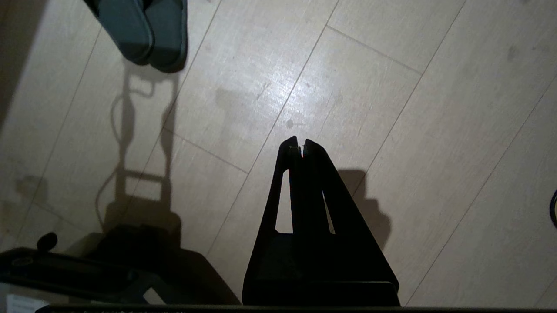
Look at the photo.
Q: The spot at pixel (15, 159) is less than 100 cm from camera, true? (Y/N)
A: Y.
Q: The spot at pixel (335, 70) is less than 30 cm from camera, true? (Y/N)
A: N.
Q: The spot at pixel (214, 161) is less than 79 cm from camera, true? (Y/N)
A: Y.
